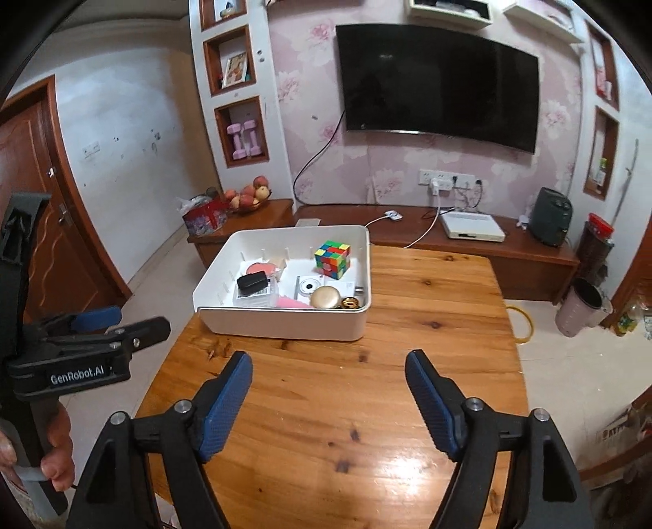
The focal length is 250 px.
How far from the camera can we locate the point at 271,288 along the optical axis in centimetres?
48.1

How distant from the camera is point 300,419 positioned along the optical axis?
1.054 feet

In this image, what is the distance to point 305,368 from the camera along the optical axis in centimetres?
38.5

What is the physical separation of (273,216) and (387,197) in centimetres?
66.6

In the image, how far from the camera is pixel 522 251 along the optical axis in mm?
1006

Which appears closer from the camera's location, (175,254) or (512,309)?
(512,309)

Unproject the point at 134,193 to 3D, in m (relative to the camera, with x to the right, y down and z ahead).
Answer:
(-1.674, -0.806, 1.553)

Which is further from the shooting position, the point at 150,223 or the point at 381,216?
the point at 150,223

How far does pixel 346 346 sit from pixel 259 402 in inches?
6.62

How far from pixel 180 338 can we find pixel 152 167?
2.17 meters

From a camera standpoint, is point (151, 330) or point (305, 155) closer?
point (151, 330)

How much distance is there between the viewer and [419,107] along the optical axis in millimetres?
934

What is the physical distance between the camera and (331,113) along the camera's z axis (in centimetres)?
108.4

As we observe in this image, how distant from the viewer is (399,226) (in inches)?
48.06

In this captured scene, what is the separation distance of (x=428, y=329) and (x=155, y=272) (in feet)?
7.29

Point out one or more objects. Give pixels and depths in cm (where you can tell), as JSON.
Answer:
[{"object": "pink hair roller", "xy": [290, 303]}, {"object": "colour cube", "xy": [333, 259], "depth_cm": 49.8}, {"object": "TV", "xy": [436, 81]}, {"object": "black adapter", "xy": [253, 283], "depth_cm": 46.2}, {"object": "bin", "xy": [581, 309]}, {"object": "wooden table", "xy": [351, 399], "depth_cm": 34.0}]

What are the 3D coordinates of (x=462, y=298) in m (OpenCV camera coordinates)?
(0.270, 0.021, 0.463)

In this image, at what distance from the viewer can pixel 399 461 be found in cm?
26.2
